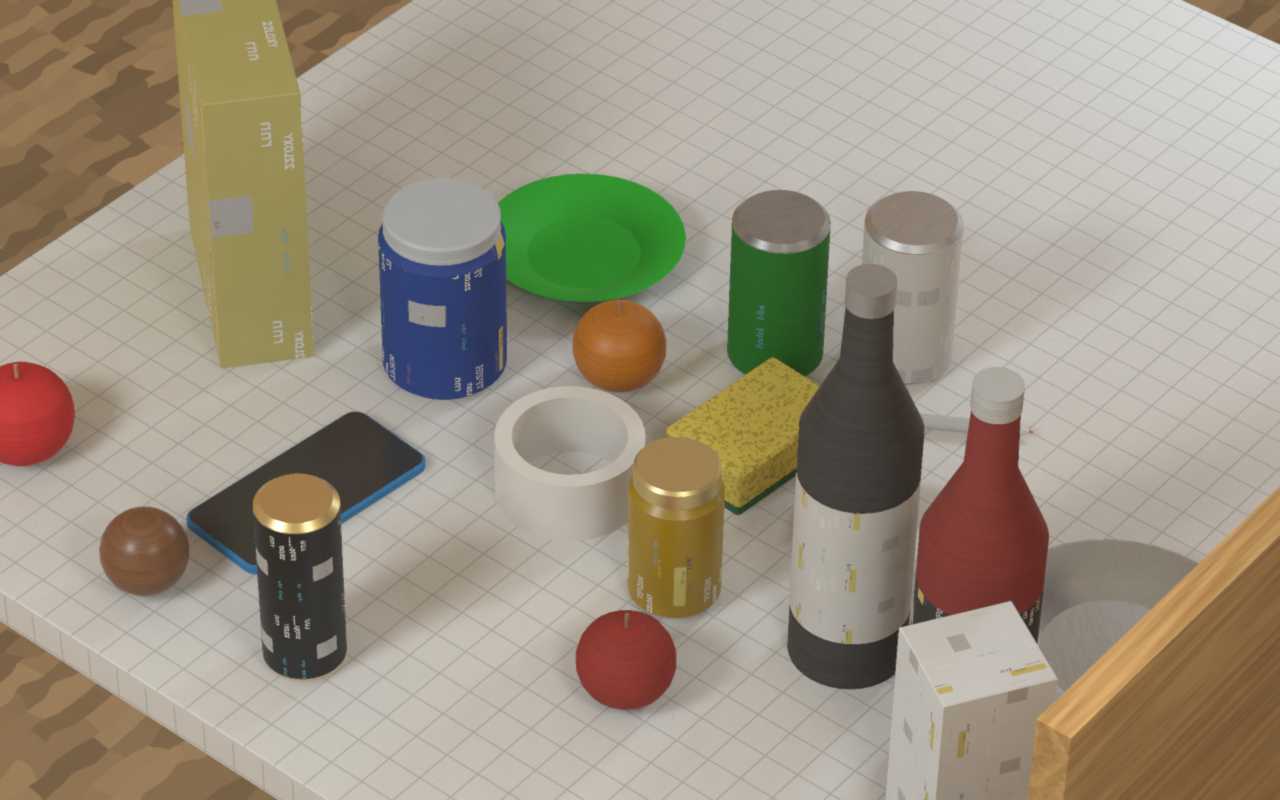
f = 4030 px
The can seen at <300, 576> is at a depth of 246 centimeters.
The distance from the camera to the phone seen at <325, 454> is 267 centimeters.
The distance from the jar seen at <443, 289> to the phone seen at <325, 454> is 14 centimeters.
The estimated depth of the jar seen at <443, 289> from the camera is 265 centimeters.
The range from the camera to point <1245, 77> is 301 centimeters.
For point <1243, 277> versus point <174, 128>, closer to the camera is point <1243, 277>.
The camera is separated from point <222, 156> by 263 centimeters.
